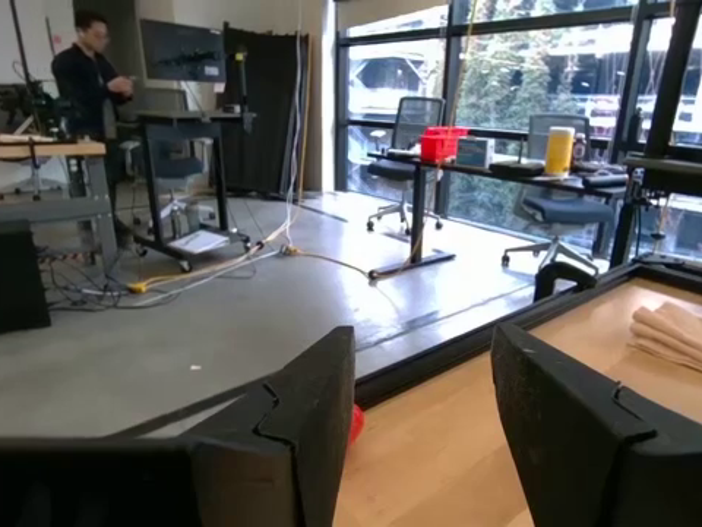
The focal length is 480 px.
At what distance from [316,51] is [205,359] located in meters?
3.777

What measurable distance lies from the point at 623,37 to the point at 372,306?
249.4 cm

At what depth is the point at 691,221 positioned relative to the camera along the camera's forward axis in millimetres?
2877

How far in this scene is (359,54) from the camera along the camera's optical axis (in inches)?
189.20

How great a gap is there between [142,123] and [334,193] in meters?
2.684

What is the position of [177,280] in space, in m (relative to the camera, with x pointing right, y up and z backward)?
(-1.050, -0.104, -2.954)

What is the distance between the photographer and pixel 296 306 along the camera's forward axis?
262.4 cm

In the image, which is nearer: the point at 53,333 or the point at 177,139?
the point at 53,333

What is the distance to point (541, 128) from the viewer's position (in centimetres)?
270.9

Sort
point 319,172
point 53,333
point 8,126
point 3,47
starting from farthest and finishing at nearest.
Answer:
point 319,172 → point 3,47 → point 8,126 → point 53,333

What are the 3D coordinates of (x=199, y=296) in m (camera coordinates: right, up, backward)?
(-0.854, -0.188, -2.747)

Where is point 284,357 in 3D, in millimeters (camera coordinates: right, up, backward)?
(-288, -415, -2101)

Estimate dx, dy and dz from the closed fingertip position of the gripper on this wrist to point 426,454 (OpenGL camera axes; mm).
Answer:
(39, -121, -237)

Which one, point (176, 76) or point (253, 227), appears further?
point (253, 227)

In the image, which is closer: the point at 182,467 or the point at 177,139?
the point at 182,467

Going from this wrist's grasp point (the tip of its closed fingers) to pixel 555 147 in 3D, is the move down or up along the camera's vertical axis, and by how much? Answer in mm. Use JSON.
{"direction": "up", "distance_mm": 564}

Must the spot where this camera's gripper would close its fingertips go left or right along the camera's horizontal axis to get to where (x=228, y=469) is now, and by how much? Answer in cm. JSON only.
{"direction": "left", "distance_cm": 2.8}

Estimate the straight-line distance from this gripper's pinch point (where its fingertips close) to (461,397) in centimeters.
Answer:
33.2

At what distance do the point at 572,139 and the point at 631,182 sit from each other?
1.104m

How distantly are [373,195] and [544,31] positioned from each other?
2247 mm

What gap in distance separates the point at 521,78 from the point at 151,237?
3002 millimetres

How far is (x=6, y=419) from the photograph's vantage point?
66.21 inches

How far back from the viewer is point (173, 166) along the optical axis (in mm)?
3277

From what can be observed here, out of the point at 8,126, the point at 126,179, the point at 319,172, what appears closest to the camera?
the point at 8,126

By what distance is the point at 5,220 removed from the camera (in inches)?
90.74

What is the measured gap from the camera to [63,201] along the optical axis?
8.192 feet

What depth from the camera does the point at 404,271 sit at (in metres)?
3.188
